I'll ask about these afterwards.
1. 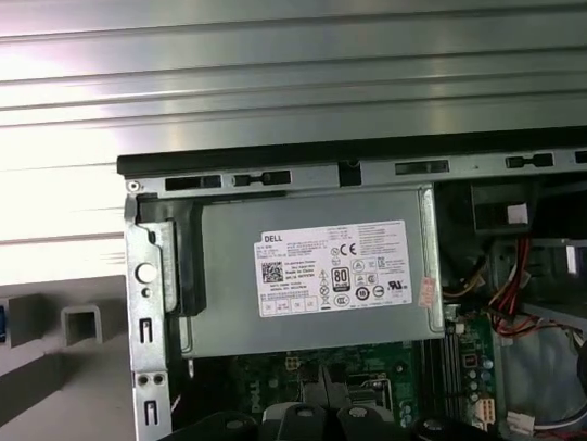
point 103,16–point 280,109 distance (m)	0.178
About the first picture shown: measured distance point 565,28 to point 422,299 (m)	0.329
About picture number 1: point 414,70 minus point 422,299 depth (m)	0.166
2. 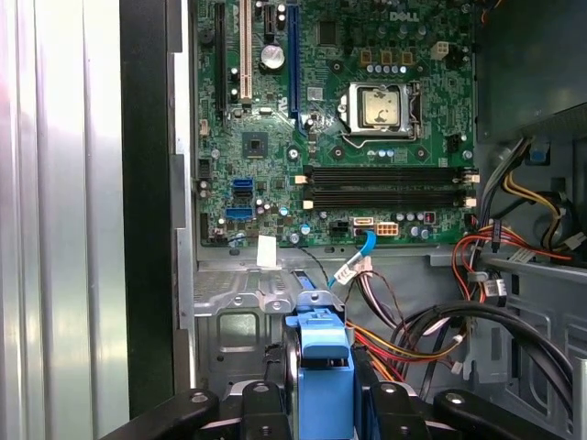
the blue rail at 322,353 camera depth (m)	0.134
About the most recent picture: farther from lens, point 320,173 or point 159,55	point 320,173
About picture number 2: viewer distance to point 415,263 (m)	0.336
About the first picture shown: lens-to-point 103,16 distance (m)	0.377
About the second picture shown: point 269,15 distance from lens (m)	0.304
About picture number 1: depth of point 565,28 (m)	0.389
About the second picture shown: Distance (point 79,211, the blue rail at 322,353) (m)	0.274
